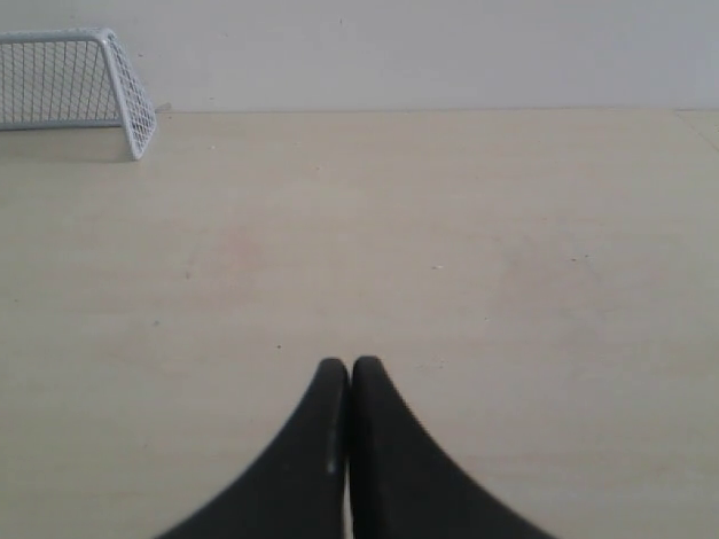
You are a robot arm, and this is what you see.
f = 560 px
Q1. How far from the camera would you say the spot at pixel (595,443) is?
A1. Around 31.3 centimeters.

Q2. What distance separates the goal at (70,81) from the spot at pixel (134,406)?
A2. Roughly 44.9 centimeters in a straight line.

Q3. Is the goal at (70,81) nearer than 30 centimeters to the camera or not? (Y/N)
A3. N

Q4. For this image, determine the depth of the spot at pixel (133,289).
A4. Somewhere near 41.8 centimeters.

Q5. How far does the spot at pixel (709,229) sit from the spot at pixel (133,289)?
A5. Just about 46.2 centimeters.

